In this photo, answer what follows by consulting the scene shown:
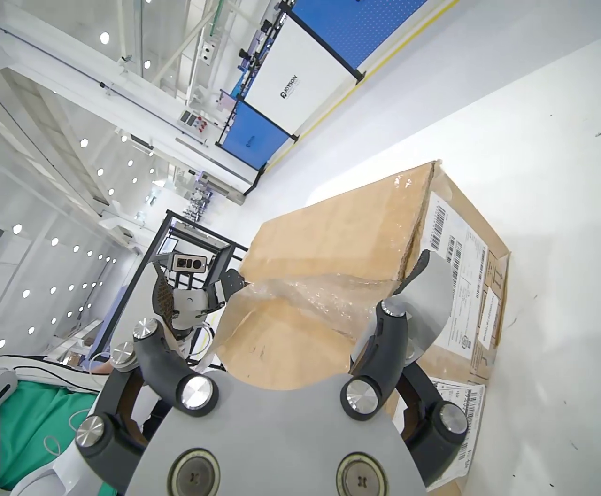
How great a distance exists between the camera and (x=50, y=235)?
4.006m

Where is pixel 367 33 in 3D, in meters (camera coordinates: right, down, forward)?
(0.774, -2.207, 2.219)

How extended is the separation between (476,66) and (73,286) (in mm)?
7182

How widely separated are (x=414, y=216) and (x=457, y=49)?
216.5 cm

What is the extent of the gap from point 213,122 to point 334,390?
17.121 ft

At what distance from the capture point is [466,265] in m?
0.181

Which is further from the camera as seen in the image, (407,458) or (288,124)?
(288,124)

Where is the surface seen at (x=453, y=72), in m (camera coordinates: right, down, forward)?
(1.071, -1.153, 1.403)

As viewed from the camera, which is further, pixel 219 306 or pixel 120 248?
pixel 120 248

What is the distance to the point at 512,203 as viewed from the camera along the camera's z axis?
24.5cm

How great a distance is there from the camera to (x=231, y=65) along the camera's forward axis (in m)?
4.060

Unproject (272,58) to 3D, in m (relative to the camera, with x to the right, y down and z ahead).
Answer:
(-0.273, -2.367, 2.787)

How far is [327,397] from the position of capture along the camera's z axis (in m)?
0.059

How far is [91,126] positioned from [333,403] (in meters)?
5.963

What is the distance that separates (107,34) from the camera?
3213mm

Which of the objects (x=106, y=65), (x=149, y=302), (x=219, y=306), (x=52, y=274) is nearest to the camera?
(x=149, y=302)

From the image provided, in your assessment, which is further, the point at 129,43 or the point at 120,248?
the point at 120,248

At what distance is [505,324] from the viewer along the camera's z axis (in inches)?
8.21

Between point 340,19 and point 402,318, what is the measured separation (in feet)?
10.417

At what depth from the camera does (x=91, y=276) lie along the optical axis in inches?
194.43

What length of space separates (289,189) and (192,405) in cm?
313.5

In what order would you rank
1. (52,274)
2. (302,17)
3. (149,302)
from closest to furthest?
(149,302)
(302,17)
(52,274)

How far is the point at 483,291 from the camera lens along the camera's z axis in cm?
19.5
